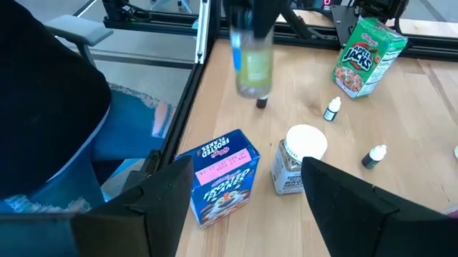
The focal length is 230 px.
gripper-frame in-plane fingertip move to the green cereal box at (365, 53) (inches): right: 8.9, up: 1.4
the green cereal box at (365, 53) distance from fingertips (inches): 15.5
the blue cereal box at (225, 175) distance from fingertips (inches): 4.3
